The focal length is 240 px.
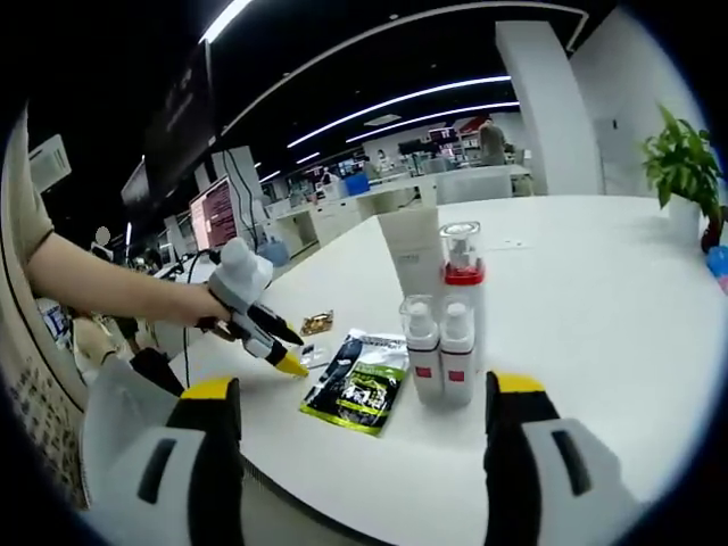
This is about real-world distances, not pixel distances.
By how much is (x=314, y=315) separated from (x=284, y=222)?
354.7 cm

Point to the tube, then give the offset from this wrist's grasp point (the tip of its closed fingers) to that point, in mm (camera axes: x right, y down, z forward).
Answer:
[457, 362], offset (70, 21, 53)

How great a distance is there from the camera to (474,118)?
13.576ft

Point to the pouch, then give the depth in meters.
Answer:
[362, 387], 0.266 meters

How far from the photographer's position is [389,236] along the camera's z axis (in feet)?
0.756

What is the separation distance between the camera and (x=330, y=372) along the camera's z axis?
0.305 m

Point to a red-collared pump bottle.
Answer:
(463, 273)

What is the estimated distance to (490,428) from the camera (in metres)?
0.072

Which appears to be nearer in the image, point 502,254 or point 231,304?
point 231,304

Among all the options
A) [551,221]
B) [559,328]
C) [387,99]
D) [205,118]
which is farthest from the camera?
[387,99]

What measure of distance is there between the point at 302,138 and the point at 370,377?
5529 millimetres

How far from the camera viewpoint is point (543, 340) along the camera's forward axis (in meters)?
0.230

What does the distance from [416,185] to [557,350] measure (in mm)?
2469

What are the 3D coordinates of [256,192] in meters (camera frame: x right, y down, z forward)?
(-2.057, -1.552, 4.181)

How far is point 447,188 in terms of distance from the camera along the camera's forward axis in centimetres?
118.3

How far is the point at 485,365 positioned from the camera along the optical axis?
0.788 ft

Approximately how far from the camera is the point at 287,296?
0.606 meters

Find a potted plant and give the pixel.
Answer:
(683, 171)

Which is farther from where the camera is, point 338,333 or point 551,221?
point 551,221

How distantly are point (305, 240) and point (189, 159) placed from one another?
3542mm

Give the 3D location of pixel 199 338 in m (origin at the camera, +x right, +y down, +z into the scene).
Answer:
(-0.432, 0.177, 0.513)
